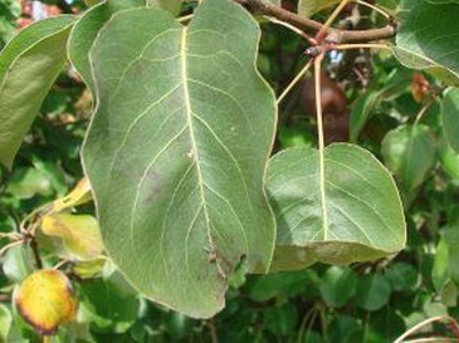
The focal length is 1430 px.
In this image, is the green leaf located at (182,151) narrower than 10 cm? Reply YES or NO.
YES.
Looking at this photo, what's the depth of the green leaf located at (182,151)? A rough figure will do.
38 cm.
depth of the brown twig located at (286,14)
A rough figure will do.
44 cm.
